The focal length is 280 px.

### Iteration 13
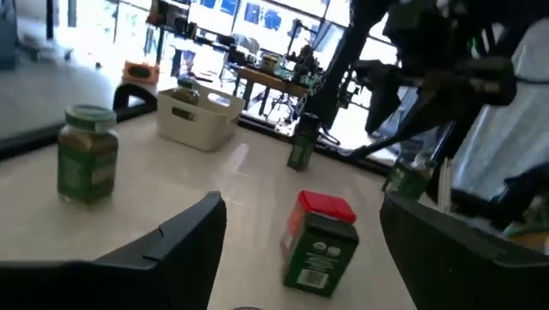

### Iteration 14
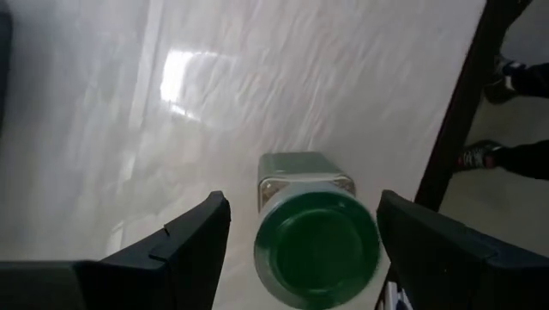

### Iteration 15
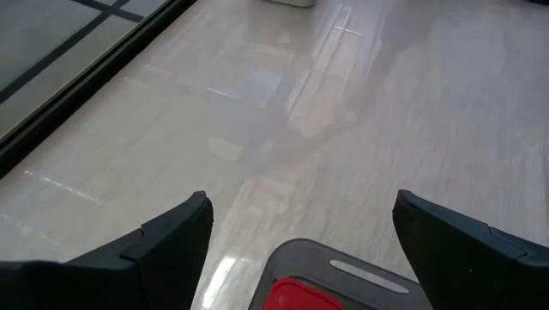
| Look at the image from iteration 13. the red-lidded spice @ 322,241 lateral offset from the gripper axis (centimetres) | right by 3.9 |
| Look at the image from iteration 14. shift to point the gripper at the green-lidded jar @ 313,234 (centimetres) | right by 0.2, down by 0.0 |
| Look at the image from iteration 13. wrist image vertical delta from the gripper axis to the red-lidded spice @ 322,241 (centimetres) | down by 13.4 |
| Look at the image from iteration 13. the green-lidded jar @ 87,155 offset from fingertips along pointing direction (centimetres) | 20.9 |
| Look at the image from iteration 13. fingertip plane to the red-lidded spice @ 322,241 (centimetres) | 15.9 |
